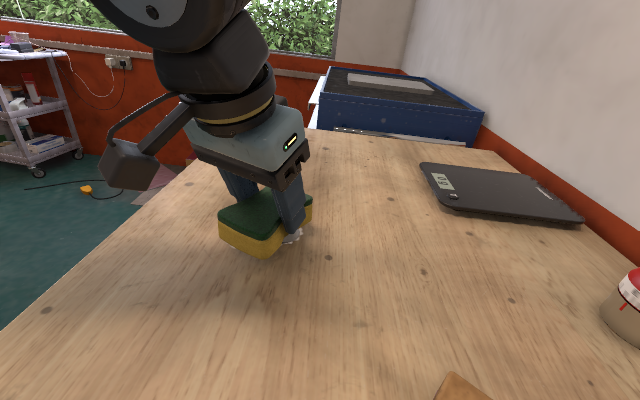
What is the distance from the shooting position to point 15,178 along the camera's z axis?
6.677 feet

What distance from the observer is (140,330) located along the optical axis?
23.3 cm

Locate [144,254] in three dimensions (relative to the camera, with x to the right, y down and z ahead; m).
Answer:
(-0.183, 0.057, 0.305)

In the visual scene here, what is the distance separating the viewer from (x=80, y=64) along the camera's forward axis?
6.919 feet

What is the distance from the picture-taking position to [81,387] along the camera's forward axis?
0.195 metres

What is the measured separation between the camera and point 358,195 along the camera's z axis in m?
0.464

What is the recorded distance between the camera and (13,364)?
203mm

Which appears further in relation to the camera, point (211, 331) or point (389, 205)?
point (389, 205)

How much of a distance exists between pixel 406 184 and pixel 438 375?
0.339 metres

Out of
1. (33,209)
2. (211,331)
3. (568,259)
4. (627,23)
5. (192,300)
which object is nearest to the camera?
(211,331)

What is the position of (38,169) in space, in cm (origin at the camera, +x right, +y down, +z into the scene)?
(-196.3, -21.3, 203.7)

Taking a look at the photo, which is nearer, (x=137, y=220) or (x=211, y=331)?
(x=211, y=331)

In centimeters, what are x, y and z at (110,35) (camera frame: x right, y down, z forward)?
(-143.4, -112.6, 200.0)

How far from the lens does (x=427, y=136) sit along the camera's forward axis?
846 millimetres

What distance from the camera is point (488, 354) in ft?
0.811

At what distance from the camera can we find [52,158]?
2.340 m

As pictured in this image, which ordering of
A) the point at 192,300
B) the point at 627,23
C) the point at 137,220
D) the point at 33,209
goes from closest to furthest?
the point at 192,300, the point at 137,220, the point at 627,23, the point at 33,209

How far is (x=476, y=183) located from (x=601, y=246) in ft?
0.601

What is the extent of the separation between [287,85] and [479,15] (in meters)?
1.397

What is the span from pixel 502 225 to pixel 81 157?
116.29 inches

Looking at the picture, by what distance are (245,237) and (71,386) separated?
155 mm

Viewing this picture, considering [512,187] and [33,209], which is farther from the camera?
[33,209]

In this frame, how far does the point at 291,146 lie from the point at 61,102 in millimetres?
2736
